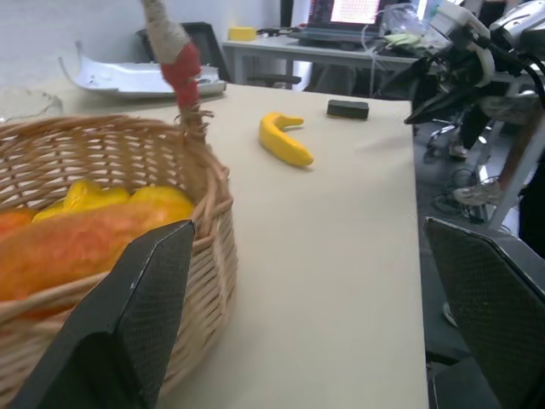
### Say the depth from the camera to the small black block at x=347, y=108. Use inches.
Around 22.9 inches.

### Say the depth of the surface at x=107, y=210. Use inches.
Around 6.5 inches.

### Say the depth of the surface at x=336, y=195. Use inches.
Around 14.8 inches.

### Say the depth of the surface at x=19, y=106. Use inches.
Around 19.0 inches.

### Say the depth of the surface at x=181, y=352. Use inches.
Around 6.6 inches.

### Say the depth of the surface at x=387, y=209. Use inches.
Around 14.1 inches.

